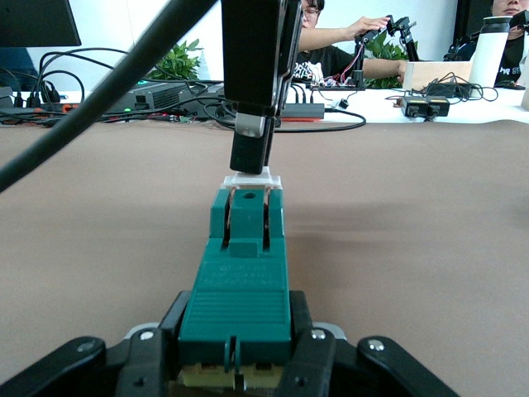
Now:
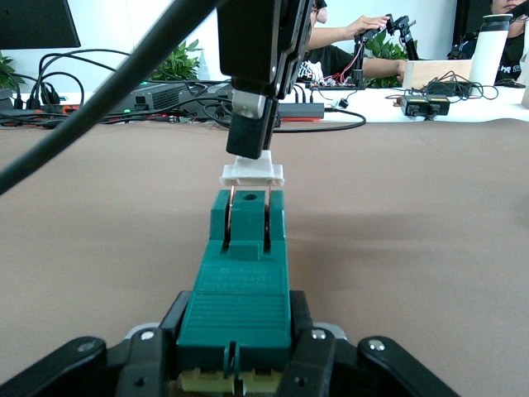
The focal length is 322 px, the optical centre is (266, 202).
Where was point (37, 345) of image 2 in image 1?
[37, 341]
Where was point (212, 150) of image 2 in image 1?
[213, 149]
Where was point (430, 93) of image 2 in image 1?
[430, 94]
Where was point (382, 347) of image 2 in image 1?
on the gripper
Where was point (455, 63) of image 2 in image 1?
[455, 64]
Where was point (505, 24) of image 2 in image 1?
[505, 26]
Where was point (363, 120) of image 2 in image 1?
[363, 120]
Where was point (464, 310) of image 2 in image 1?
[462, 309]
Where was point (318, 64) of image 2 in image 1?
[318, 64]
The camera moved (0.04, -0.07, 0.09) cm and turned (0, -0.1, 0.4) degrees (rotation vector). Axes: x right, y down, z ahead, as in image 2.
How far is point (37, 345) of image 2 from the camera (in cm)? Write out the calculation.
In image 1: (37, 341)
Lens distortion: small
With the camera's turn undone = (37, 341) rotated by (0, 0.1, -0.4) degrees = (39, 342)
Shift in y = 342 - 345 = -3 px, too small to triangulate
Depth ≈ 15.6 cm
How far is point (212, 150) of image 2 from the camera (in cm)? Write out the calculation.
In image 1: (213, 149)
Lens distortion: small
With the camera's turn undone = (213, 149) rotated by (0, 0.1, -0.4) degrees = (213, 149)
Shift in x = 213 - 212 = 1 px, too small to triangulate
Depth ≈ 45.6 cm
